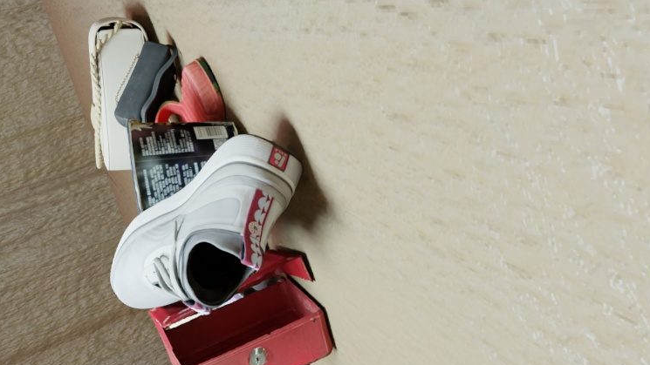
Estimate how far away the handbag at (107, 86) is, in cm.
113.1
